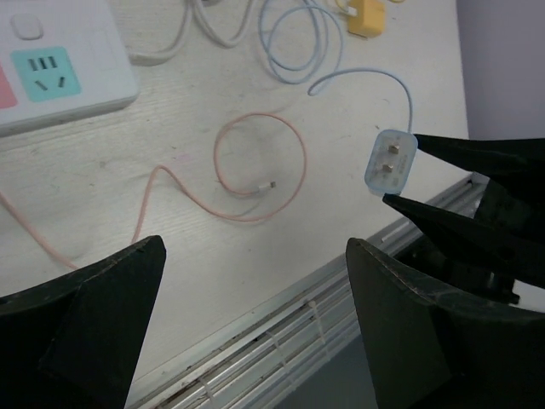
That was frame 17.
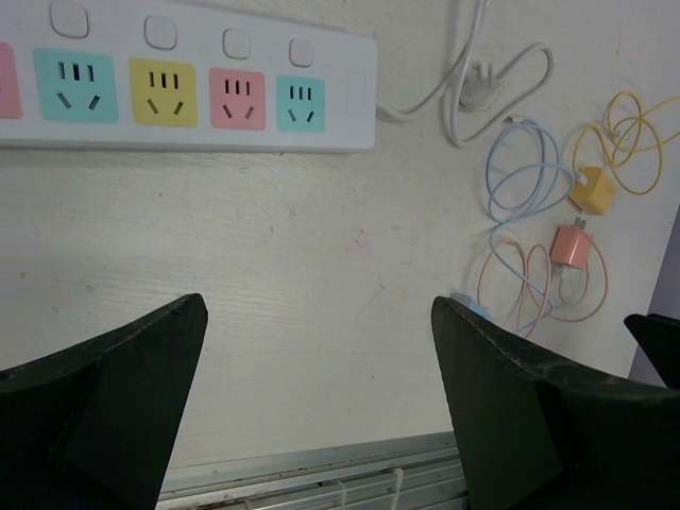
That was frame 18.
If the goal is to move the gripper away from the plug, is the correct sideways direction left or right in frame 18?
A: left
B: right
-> A
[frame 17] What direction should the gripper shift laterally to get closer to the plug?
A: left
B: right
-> B
